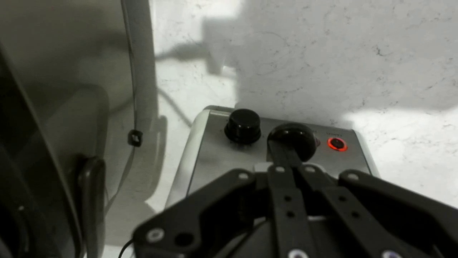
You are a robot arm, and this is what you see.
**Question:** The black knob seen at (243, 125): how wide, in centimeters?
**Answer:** 3cm

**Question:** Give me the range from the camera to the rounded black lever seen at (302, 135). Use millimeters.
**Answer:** 166mm

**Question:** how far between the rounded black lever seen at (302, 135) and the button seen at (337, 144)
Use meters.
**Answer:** 0.06m

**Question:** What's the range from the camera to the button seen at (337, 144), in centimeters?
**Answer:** 21cm

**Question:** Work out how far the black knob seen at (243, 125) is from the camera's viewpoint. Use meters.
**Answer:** 0.20m

